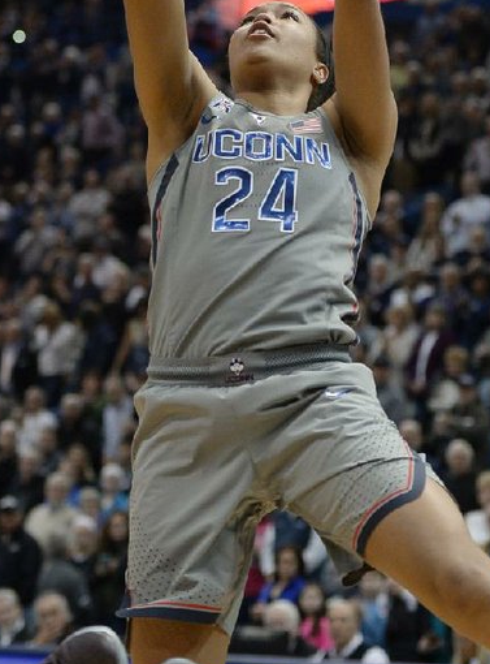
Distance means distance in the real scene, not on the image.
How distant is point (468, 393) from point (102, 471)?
3.17m

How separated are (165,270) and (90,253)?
13860 millimetres

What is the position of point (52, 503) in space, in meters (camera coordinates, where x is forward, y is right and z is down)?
(13.79, -1.41, 1.26)

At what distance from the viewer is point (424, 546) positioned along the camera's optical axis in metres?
3.69

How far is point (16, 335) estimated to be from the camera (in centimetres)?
1704

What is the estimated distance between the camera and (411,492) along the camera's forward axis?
3.78 m

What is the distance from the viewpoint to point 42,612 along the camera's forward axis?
11793mm

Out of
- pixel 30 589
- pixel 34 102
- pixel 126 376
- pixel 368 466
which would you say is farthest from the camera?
pixel 34 102

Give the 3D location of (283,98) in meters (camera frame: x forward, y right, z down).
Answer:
(4.43, 0.09, -0.56)

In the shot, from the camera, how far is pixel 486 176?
52.2ft

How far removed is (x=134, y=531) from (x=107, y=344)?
1237 cm

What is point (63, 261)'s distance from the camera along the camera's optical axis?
59.4 feet

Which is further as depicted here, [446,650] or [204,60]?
[204,60]

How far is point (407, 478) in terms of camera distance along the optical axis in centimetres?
381

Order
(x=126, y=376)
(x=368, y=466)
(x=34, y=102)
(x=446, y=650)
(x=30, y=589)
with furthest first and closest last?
1. (x=34, y=102)
2. (x=126, y=376)
3. (x=30, y=589)
4. (x=446, y=650)
5. (x=368, y=466)

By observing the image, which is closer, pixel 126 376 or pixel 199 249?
pixel 199 249

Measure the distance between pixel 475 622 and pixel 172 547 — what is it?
2.18 ft

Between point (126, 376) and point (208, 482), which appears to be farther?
point (126, 376)

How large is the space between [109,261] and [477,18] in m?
4.43

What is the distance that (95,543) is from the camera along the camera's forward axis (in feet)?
41.9

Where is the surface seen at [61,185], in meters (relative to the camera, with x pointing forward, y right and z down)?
(19.57, -1.93, -1.54)

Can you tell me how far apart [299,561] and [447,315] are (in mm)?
2981

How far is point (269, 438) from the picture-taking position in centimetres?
394
